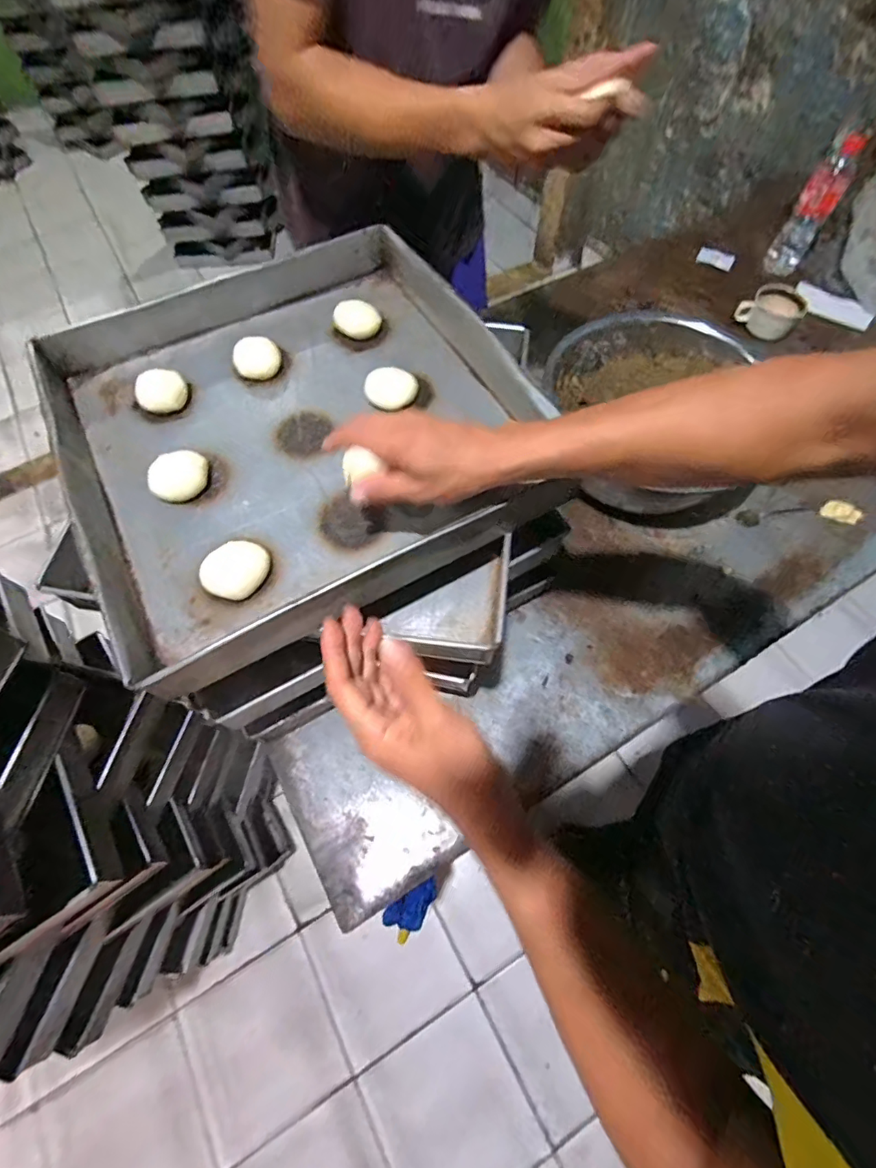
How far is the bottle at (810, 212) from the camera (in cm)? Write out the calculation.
Opposite edges: (863, 129), (771, 275)
Actual size ~ 33.8 cm
Apparent size = sqrt((863 - 771)**2 + (275 - 129)**2) = 173 px
Focal length ~ 500 px
Depth = focal length * actual size / apparent size = 500 * 33.8 / 173 = 97.7 cm
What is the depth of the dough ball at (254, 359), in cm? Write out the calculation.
Opposite edges: (231, 358), (282, 358)
Actual size ~ 6.2 cm
Apparent size = 282 - 231 = 51 px
Depth = focal length * actual size / apparent size = 500 * 6.2 / 51 = 60.8 cm
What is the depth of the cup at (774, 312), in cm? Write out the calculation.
Opposite edges: (747, 332), (795, 288)
Actual size ~ 12.6 cm
Apparent size = sqrt((795 - 747)**2 + (332 - 288)**2) = 65 px
Depth = focal length * actual size / apparent size = 500 * 12.6 / 65 = 96.9 cm
